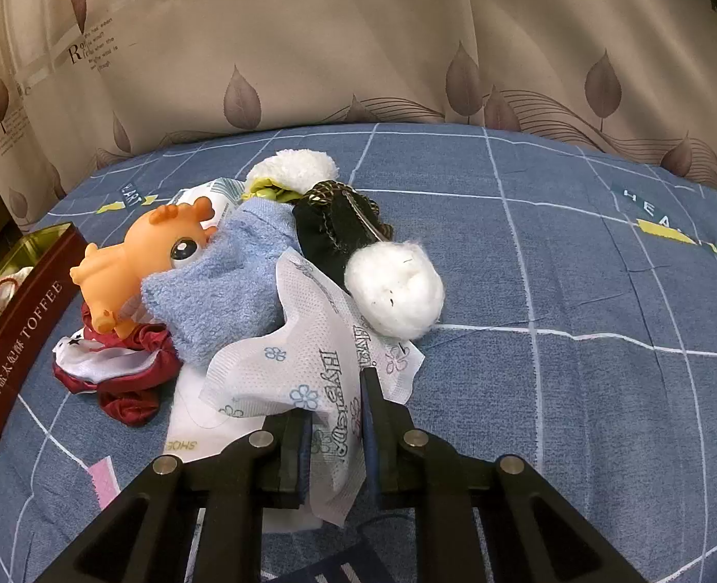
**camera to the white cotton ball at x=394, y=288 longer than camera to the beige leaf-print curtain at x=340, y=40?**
Nope

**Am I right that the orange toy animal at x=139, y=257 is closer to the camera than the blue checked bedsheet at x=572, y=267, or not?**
Yep

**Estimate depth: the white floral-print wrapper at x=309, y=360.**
9.8 cm

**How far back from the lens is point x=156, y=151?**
41.8 cm

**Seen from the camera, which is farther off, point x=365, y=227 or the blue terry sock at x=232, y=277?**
Point x=365, y=227

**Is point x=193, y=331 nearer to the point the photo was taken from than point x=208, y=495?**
Nope

